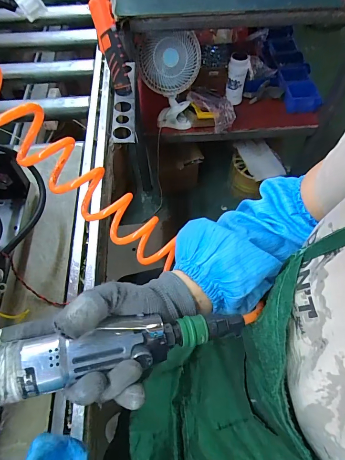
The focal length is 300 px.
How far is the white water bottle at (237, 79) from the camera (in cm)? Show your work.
Opposite edges: (244, 53), (232, 105)
True span ≈ 21.0 cm
Apparent span = sqrt((244 - 232)^2 + (105 - 53)^2) = 53 px
Distance = focal length * true span / apparent span = 300 * 21.0 / 53 = 118.9 cm
